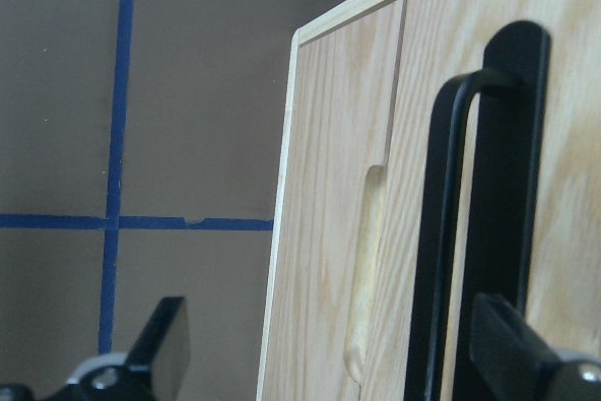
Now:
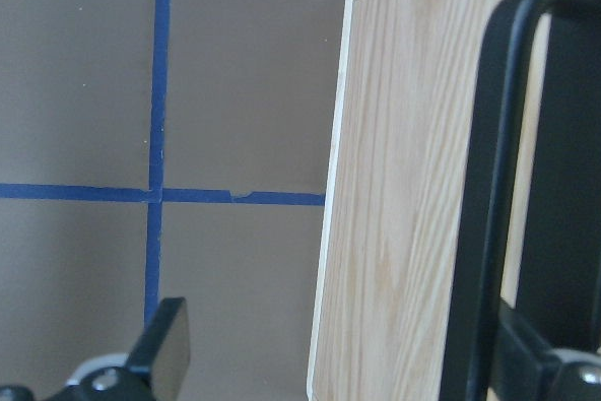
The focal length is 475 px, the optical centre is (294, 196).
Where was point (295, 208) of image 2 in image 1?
[246, 234]
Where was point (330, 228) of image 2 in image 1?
[278, 252]
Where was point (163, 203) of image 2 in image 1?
[120, 230]
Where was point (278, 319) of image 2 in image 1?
[229, 338]
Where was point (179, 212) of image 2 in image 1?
[135, 238]
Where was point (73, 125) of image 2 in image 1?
[34, 156]
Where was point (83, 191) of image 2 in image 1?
[42, 219]
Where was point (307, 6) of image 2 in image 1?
[256, 51]
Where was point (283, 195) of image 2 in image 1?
[234, 221]
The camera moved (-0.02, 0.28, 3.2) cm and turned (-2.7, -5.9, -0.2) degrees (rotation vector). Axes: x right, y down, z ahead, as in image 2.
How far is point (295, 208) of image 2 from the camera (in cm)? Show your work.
Same point in image 1: (246, 234)
Lens distortion: small
Corrected for the turn = (246, 234) rotated by (2.7, 5.9, 0.2) degrees = (295, 211)
Parallax in y = 211 - 208 = 3 px, too small to triangulate
Estimated depth ≈ 36.6 cm
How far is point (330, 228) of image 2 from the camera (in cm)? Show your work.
Same point in image 1: (278, 252)
Lens distortion: small
Corrected for the turn = (278, 252) rotated by (2.7, 5.9, 0.2) degrees = (327, 230)
Parallax in x = 327 - 330 = -3 px, too small to triangulate
Estimated depth ≈ 35.8 cm
